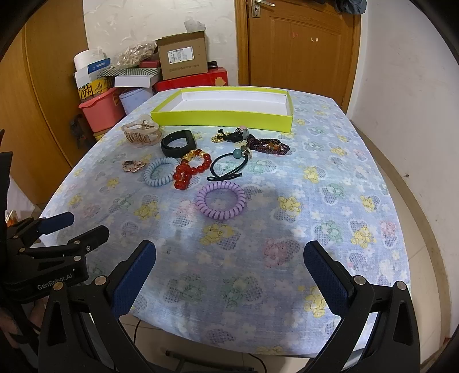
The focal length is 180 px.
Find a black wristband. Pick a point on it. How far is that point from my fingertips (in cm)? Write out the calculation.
Where the fingertips would meet: pixel (230, 241), depth ≈ 12.9 cm
Black wristband: pixel (177, 152), depth ≈ 24.5 cm
Forward = object depth − fingertip depth = 24.5 − 12.9 = 11.6 cm
Right of the fingertips ≈ -7.5 cm
Down from the fingertips ≈ -9.5 cm
Straight-line distance = √(forward² + right² + down²) = √(11.6² + (-7.5)² + (-9.5)²) = 16.8 cm
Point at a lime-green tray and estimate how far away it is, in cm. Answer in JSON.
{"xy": [165, 114], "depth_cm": 30.8}
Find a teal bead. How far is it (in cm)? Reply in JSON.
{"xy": [236, 153], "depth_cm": 23.9}
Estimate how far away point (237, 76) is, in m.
0.94
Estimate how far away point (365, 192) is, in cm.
19.1
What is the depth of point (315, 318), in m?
0.11
